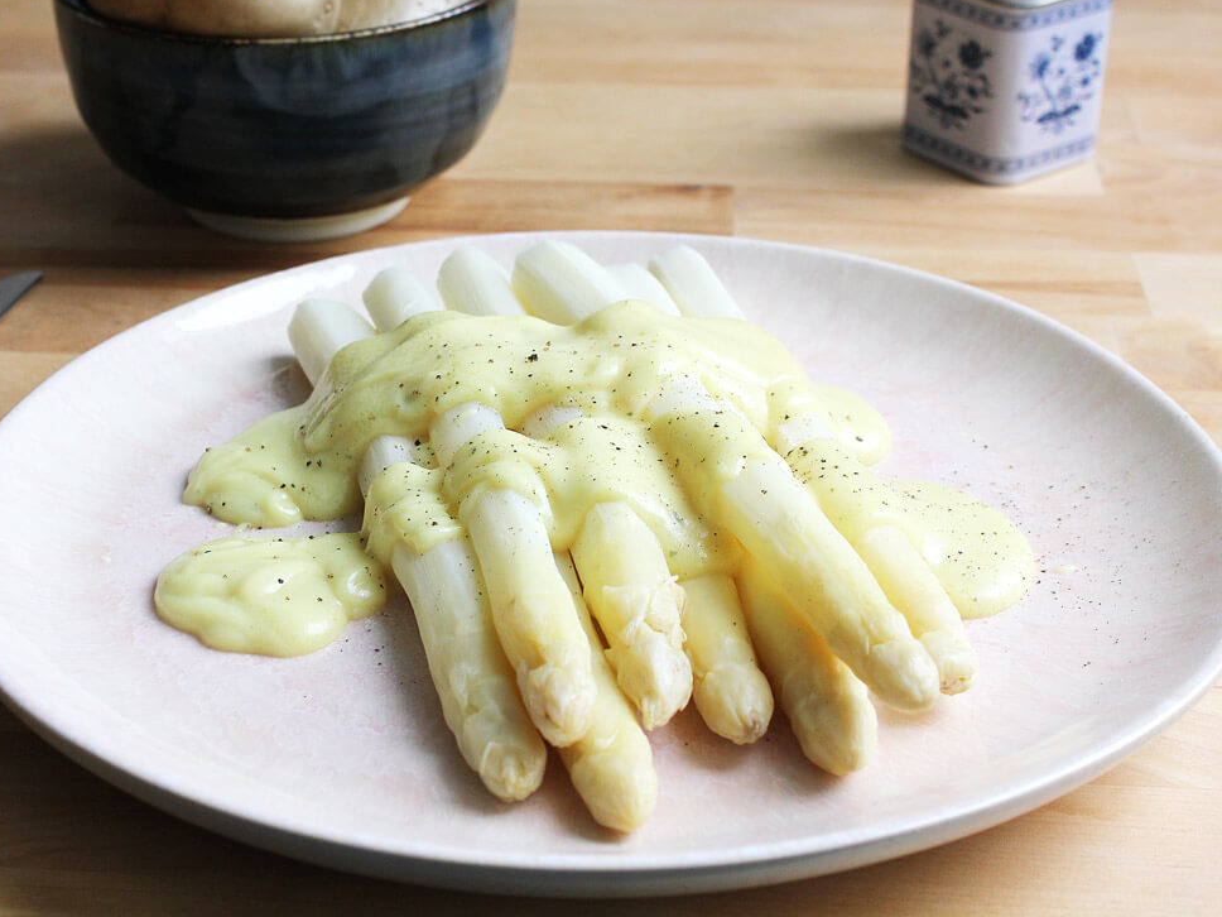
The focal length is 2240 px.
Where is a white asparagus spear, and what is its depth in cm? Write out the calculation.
Position in the image: (443, 600)
Endpoints: (312, 301), (525, 796)
Size in pixels = √((525 - 312)² + (796 - 301)²) = 539 px
Physical size ≈ 11.0 cm
Depth = focal length × physical size / size in pixels = 2240 × 11.0 / 539 = 45.7 cm
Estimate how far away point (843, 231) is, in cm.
69.6
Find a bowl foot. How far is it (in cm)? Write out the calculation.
Position in the image: (299, 224)
Endpoints: (192, 217), (405, 205)
Size in pixels = √((405 - 192)² + (217 - 205)²) = 213 px
Physical size ≈ 6.6 cm
Depth = focal length × physical size / size in pixels = 2240 × 6.6 / 213 = 69.4 cm
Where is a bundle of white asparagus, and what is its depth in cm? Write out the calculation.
Position in the image: (617, 575)
Endpoints: (290, 326), (872, 726)
Size in pixels = √((872 - 290)² + (726 - 326)²) = 706 px
Physical size ≈ 14.3 cm
Depth = focal length × physical size / size in pixels = 2240 × 14.3 / 706 = 45.4 cm
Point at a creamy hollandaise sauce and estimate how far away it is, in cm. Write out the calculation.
Position in the image: (538, 466)
Endpoints: (186, 497), (997, 514)
Size in pixels = √((997 - 186)² + (514 - 497)²) = 811 px
Physical size ≈ 18.4 cm
Depth = focal length × physical size / size in pixels = 2240 × 18.4 / 811 = 50.8 cm
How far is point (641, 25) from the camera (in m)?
0.873
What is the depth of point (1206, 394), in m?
0.592
